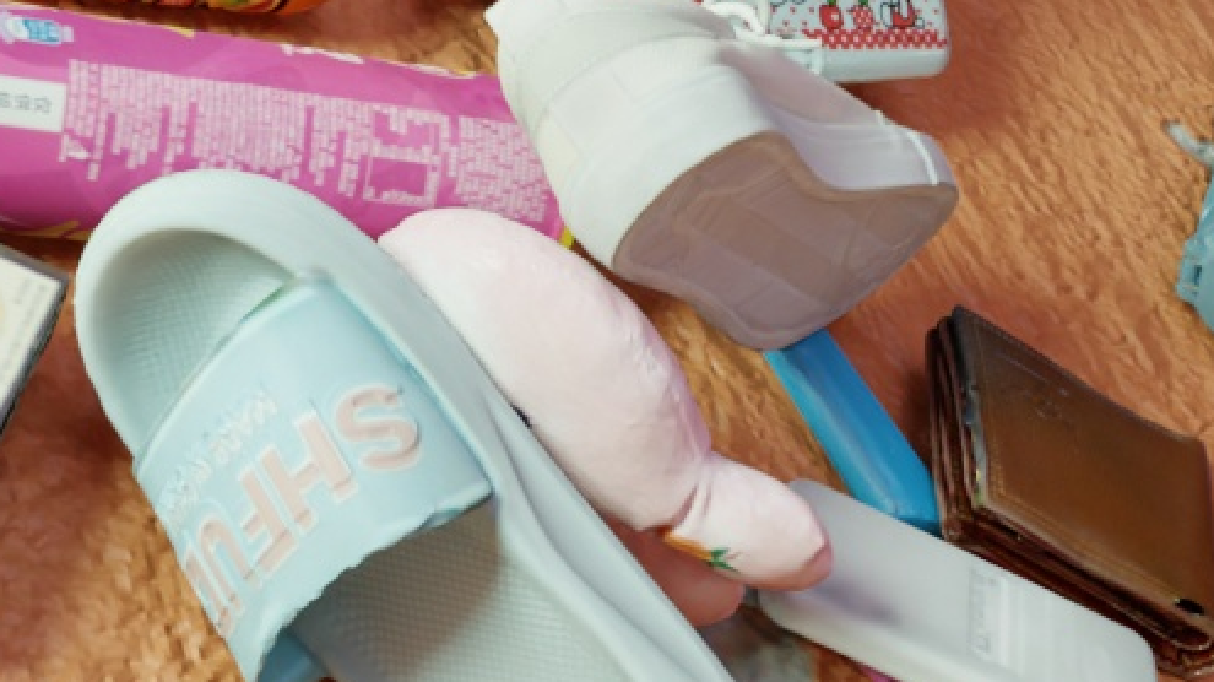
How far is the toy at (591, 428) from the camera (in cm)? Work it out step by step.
Opposite edges: (445, 208), (773, 590)
True size ≈ 14.3 cm
Size in the image = sqrt((773 - 445)^2 + (590 - 208)^2) = 503 px
Focal length ≈ 2250 px
Depth = focal length * true size / size in the image = 2250 * 14.3 / 503 = 64.0 cm
